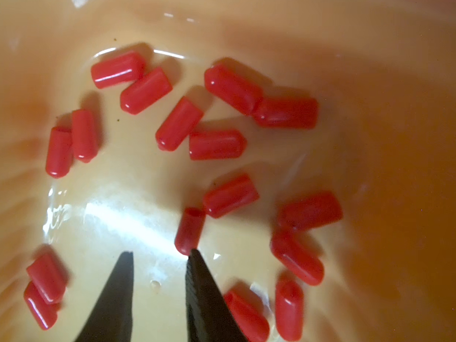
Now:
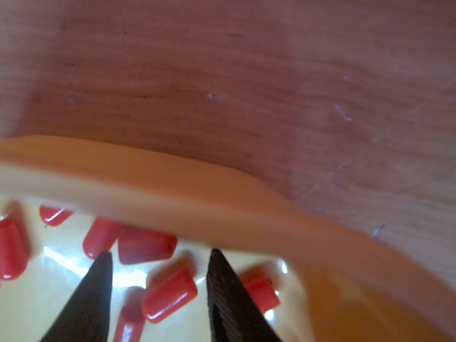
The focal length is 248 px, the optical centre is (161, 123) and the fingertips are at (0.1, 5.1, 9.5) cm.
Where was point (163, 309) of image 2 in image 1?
[221, 208]
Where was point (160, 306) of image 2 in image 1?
[218, 204]
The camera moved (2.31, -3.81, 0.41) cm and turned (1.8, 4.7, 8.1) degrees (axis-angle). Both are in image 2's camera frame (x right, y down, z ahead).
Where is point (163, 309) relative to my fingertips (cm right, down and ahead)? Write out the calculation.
Match in image 1: (221, 208)
Lens distortion: small
With the camera's turn undone = (221, 208) rotated by (-1.8, -4.7, -8.1) degrees = (212, 207)
Parallax in y = 207 - 309 = -102 px
Pixels from centre = 207 - 123 = 84 px
Depth = (focal length * move down - pixels from centre * move ahead) / parallax = (248 * (-3.81) - 84 * 0.41) / (-102) = (-944.88 - 34.44) / (-102) = -979.32 / (-102) = 9.6 cm
Right of the camera ≈ 0.1 cm
Down from the camera ≈ 6.7 cm
Offset = (right, down, depth) - fingertips = (0.1, 6.7, 9.6) - (0.1, 5.1, 9.5) = (0.0, 1.6, 0.1) cm
Between the fingers? maybe
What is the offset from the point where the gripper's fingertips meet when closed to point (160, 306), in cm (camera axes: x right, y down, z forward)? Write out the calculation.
Match in image 1: (218, 204)
Lens distortion: small
With the camera's turn undone = (218, 204) rotated by (-1.8, -4.7, -8.1) degrees = (209, 204)
Parallax in y = 204 - 306 = -102 px
Pixels from centre = 204 - 123 = 81 px
Depth = (focal length * move down - pixels from centre * move ahead) / parallax = (248 * (-3.81) - 81 * 0.41) / (-102) = (-944.88 - 33.21) / (-102) = -978.09 / (-102) = 9.6 cm
Right of the camera ≈ 0.0 cm
Down from the camera ≈ 6.6 cm
Offset = (right, down, depth) - fingertips = (0.0, 6.6, 9.6) - (0.1, 5.1, 9.5) = (-0.1, 1.5, 0.1) cm
Between the fingers? maybe
